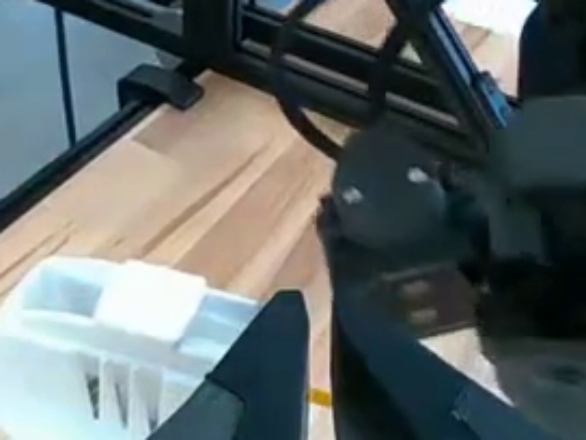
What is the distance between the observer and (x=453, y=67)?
1.420 ft

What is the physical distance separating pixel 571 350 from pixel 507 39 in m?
0.466

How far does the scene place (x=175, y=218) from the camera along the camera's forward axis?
41.9 cm

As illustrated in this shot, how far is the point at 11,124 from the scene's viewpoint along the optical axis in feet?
5.543

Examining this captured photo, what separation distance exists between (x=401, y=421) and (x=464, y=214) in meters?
0.136

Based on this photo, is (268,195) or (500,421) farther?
(268,195)

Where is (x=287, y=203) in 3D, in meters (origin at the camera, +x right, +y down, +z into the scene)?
(-0.004, -0.010, 0.434)

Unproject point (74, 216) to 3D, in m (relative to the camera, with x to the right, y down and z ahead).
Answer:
(-0.132, -0.002, 0.414)

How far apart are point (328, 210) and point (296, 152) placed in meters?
0.269

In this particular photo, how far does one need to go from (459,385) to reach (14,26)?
7.157 feet

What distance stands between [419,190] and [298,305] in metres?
0.104

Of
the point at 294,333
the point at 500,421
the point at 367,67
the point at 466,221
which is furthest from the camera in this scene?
the point at 367,67

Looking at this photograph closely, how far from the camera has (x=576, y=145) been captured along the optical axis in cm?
12.5

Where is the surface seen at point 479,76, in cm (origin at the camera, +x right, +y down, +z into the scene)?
(11.6, -9.0, 43.6)

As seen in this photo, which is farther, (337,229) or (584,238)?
(337,229)

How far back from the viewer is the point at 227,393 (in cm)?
7.1

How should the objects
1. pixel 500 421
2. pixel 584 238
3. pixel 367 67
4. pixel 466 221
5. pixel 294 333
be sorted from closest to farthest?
pixel 500 421 → pixel 294 333 → pixel 584 238 → pixel 466 221 → pixel 367 67

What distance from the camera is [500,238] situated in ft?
0.605

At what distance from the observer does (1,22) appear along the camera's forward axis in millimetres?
2014

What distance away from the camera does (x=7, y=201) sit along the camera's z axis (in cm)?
41.8

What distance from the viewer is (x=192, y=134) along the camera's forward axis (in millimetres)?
476

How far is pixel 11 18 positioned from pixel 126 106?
5.818ft

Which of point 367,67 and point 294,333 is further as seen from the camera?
point 367,67
